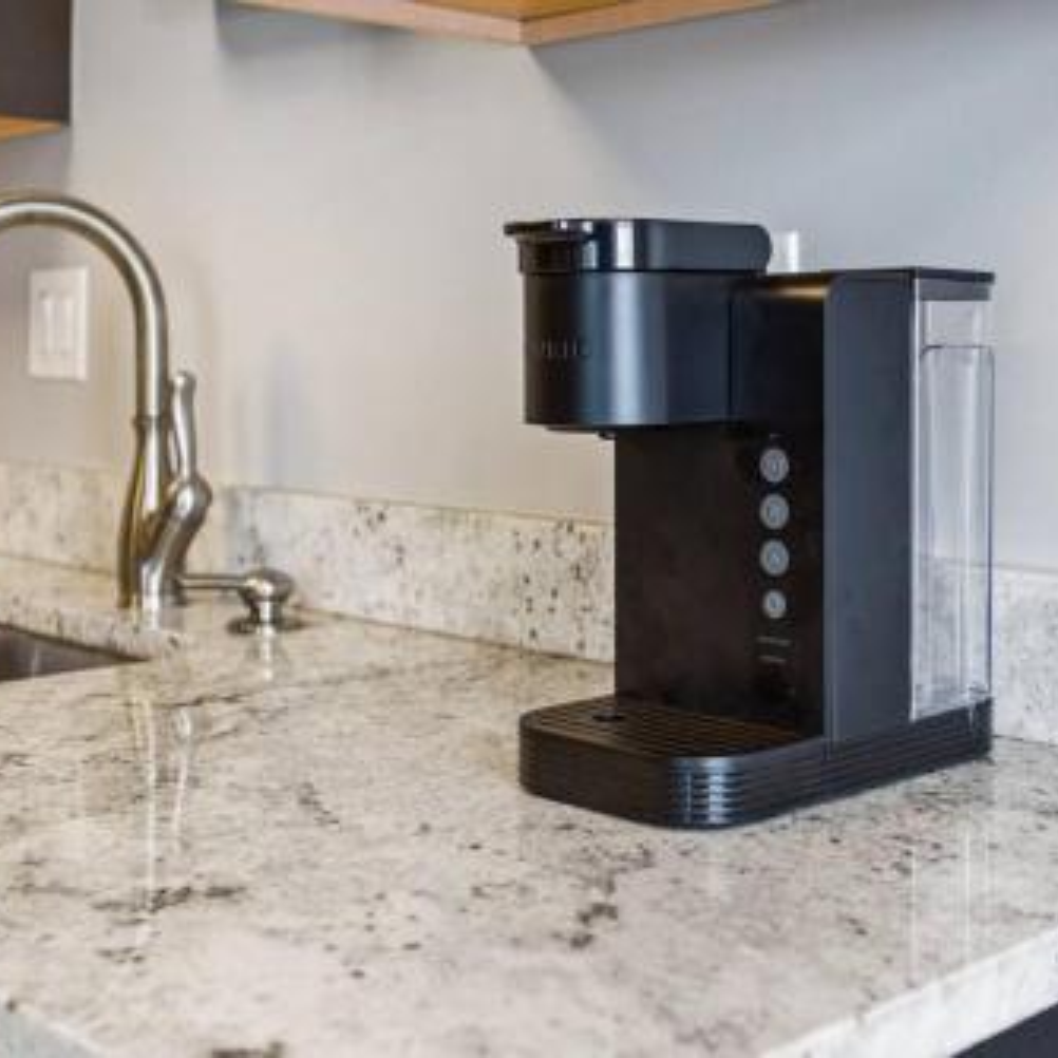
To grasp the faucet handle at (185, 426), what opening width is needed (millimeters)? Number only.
16

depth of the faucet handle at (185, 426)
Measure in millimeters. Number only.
2366

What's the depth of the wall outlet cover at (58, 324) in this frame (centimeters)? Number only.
275.9

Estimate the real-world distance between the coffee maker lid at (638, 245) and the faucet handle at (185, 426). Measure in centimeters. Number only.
83.8

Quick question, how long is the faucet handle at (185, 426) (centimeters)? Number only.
8.8

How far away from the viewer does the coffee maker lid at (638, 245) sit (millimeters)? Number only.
1632

